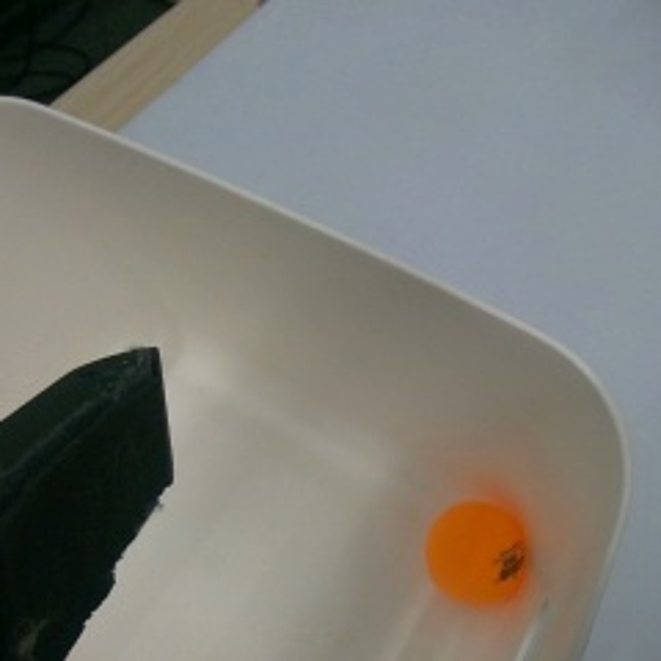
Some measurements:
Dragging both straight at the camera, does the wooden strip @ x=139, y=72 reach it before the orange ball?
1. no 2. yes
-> 1
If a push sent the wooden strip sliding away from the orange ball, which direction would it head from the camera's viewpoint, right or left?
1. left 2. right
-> 1
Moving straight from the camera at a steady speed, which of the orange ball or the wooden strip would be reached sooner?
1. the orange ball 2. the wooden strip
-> 1
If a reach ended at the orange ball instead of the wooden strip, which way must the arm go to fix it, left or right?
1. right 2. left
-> 2
